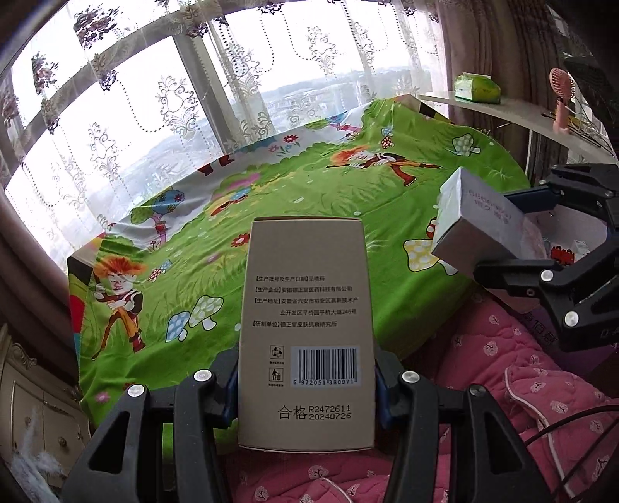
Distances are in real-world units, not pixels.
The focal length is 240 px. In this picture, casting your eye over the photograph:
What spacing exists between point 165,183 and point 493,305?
2.601 ft

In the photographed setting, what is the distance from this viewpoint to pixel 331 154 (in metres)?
0.559

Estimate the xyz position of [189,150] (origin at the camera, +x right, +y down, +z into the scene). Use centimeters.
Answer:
(-33.9, -34.1, 57.5)

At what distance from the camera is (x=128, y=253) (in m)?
0.442

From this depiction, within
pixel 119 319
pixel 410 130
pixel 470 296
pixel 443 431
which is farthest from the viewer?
pixel 410 130

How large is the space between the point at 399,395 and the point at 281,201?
16.21 inches

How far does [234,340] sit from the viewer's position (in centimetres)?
24.8

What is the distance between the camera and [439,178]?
357 mm

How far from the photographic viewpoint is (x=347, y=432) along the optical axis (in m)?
0.069

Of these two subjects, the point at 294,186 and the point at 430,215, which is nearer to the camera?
the point at 430,215

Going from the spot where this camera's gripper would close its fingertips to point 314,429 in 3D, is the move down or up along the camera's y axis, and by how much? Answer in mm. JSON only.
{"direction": "down", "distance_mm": 22}

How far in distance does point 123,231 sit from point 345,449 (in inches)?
26.10

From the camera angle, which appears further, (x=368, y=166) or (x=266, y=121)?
(x=266, y=121)

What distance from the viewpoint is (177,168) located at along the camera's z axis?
58.1cm

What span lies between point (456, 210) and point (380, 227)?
20.6 cm

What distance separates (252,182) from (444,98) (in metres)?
0.619

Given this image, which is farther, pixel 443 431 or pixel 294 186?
pixel 294 186

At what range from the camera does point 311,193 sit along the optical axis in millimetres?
428

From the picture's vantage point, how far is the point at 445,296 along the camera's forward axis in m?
0.220

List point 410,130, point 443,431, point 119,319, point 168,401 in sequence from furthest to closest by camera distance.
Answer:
point 410,130 → point 119,319 → point 443,431 → point 168,401

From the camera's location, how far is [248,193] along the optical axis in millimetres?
519

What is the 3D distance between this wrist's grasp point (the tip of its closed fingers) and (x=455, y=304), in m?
0.195

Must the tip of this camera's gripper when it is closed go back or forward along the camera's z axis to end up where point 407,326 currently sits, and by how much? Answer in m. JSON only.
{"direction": "forward", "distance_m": 0.081}

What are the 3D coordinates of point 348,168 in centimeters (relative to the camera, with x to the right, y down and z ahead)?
(8.9, -20.8, 46.7)

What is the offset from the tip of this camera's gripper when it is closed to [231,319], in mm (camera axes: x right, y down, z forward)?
(-87, 26, 136)

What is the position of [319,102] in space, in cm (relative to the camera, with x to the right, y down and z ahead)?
(4.4, -53.2, 63.7)

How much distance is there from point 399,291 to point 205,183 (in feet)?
1.904
